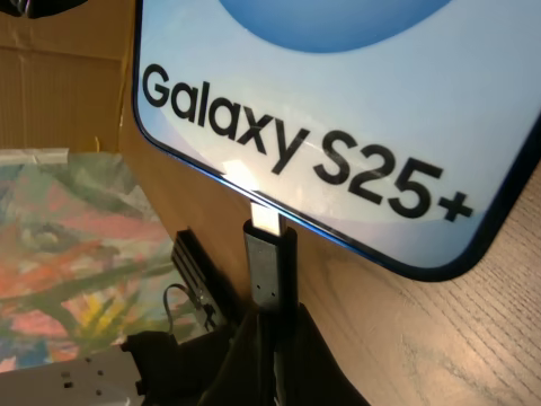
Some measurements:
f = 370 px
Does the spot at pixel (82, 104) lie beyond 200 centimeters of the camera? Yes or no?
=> No
